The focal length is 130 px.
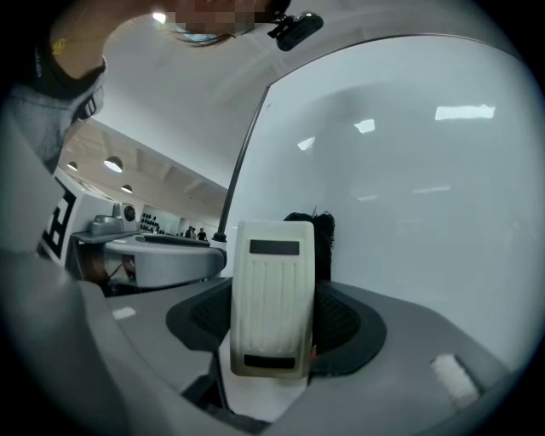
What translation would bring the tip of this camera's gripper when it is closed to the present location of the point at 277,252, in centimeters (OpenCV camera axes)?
(0.9, -3.0, -2.5)

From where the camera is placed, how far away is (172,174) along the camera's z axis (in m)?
3.128

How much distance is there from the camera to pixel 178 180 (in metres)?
3.363

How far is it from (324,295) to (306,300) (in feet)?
0.041

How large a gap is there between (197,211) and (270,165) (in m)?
4.953

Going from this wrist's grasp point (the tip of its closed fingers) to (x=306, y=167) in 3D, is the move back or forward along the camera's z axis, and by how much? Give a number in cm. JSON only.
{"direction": "forward", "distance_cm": 3.9}

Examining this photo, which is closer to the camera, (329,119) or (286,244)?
(286,244)

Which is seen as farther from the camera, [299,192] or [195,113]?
[195,113]

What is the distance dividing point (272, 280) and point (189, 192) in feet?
15.290

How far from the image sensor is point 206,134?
6.249 feet

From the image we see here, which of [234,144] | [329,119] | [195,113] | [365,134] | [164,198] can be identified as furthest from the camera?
[164,198]

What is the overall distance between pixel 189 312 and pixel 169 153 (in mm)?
2508

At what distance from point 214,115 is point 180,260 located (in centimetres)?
274.0

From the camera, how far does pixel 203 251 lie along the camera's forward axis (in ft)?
0.319

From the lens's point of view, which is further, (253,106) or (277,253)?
(253,106)

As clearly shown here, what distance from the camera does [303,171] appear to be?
0.478 ft

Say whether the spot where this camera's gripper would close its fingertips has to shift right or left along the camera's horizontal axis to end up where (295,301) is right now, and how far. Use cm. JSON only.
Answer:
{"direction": "right", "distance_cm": 2.1}

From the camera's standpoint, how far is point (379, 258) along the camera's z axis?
78mm

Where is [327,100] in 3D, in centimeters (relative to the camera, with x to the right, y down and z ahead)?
(8.6, -18.5, 15.6)

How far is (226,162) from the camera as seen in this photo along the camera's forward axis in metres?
2.390

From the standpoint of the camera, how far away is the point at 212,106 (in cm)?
173.7

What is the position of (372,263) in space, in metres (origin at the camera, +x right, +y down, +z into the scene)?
(0.074, 0.036, 0.079)

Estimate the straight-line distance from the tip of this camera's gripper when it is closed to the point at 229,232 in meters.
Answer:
0.116

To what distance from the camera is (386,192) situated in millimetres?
85

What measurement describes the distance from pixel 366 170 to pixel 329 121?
0.096m

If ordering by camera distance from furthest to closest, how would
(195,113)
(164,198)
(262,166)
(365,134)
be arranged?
1. (164,198)
2. (195,113)
3. (262,166)
4. (365,134)

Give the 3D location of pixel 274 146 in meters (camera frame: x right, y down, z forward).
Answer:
(0.001, -0.114, 0.196)
